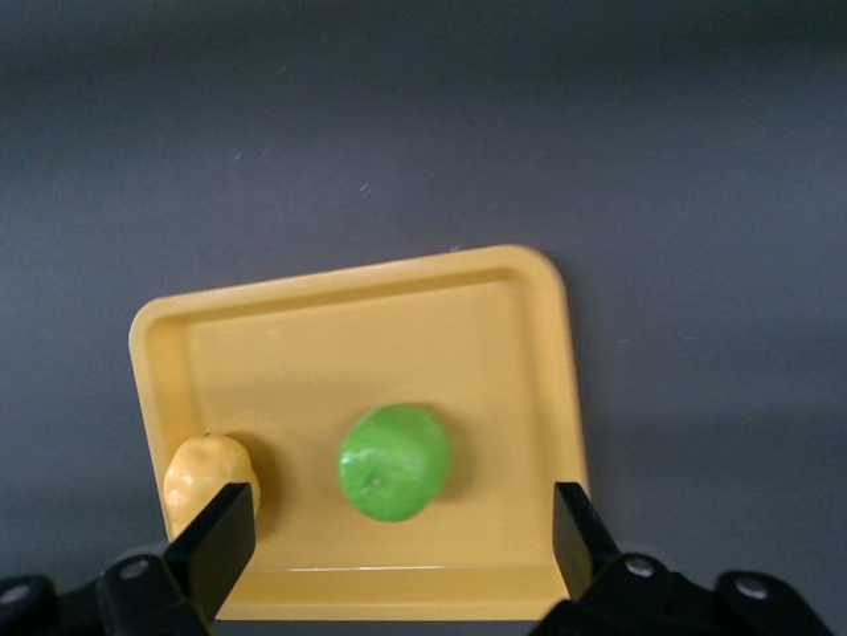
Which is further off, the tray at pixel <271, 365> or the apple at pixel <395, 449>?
the tray
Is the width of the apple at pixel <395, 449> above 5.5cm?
yes
